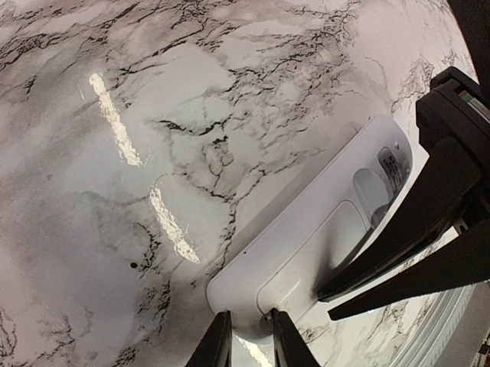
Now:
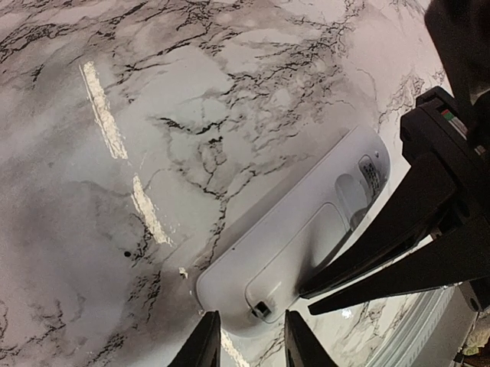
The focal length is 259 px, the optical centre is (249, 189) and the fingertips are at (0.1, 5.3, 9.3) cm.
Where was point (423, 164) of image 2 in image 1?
[443, 151]
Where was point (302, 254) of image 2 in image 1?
[318, 256]
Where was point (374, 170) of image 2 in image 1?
[395, 162]
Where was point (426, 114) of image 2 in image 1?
[442, 97]
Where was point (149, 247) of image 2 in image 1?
[156, 257]
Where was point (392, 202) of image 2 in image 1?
[412, 195]
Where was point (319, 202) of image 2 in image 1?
[336, 200]
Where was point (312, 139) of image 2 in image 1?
[323, 133]
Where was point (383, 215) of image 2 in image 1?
[403, 209]
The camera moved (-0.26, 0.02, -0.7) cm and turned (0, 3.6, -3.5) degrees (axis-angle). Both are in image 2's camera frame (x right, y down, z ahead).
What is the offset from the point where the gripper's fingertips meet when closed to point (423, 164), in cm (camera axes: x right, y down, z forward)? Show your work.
In image 1: (443, 151)
Lens distortion: too large to triangulate
Depth by eye ≈ 7.9 cm
Right of the camera ≈ 6.3 cm
Down from the camera ≈ -0.9 cm
From the fingertips = (right, down, depth) − fingertips = (6.3, -0.9, 7.9) − (0.1, 5.3, 9.3) = (6.2, -6.2, -1.4) cm
Would the fingertips close on that exact spot? no
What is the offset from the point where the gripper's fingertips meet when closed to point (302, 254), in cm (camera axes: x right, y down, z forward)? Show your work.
In image 1: (318, 256)
Lens distortion: small
With the camera's turn undone = (318, 256) rotated by (0, -3.6, 3.5) degrees = (297, 259)
Disparity in x = 297 − 302 = -5 px, too small to triangulate
Depth by eye ≈ 10.9 cm
Right of the camera ≈ 2.3 cm
Down from the camera ≈ 2.9 cm
From the fingertips = (right, down, depth) − fingertips = (2.3, 2.9, 10.9) − (0.1, 5.3, 9.3) = (2.2, -2.4, 1.6) cm
Would the fingertips close on that exact spot? no
